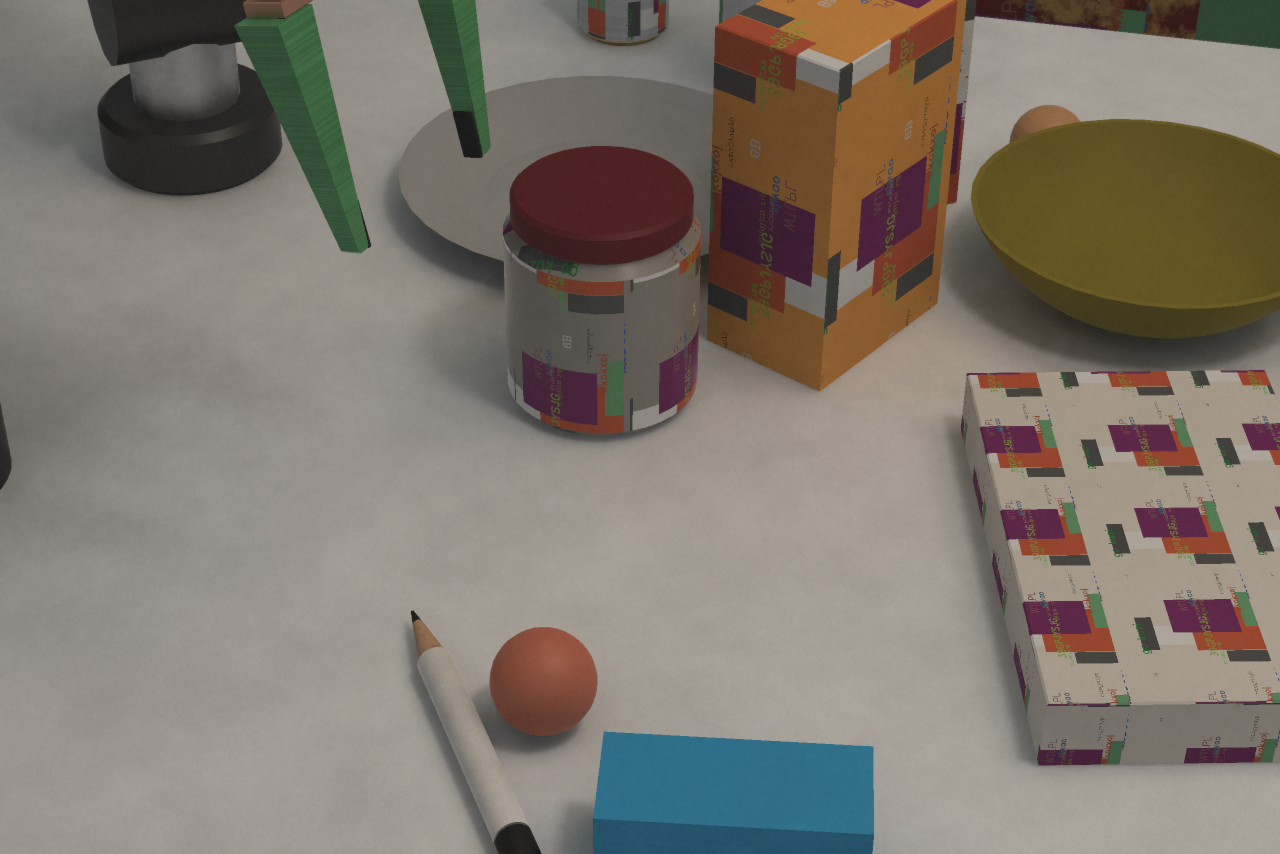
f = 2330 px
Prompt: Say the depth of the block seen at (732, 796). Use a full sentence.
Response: The range from the camera to the block seen at (732, 796) is 0.802 meters.

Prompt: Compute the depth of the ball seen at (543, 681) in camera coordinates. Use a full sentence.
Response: Seen from the camera, the ball seen at (543, 681) lies at a depth of 0.856 meters.

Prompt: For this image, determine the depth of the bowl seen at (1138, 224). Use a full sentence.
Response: Along the camera's viewing axis, the bowl seen at (1138, 224) is 1.174 meters out.

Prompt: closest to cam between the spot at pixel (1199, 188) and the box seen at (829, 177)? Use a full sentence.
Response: In the depth comparison of the spot at pixel (1199, 188) and the box seen at (829, 177), the closer one is the box seen at (829, 177).

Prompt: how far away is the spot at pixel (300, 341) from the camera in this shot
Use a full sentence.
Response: From the viewpoint of this photo, the spot at pixel (300, 341) is 1.097 meters away.

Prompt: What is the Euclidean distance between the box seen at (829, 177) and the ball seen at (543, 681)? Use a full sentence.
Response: Measured point to point, the box seen at (829, 177) and the ball seen at (543, 681) are 0.273 meters apart.

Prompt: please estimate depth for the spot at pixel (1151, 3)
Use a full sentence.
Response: The photo places the spot at pixel (1151, 3) at a depth of 2.243 meters.

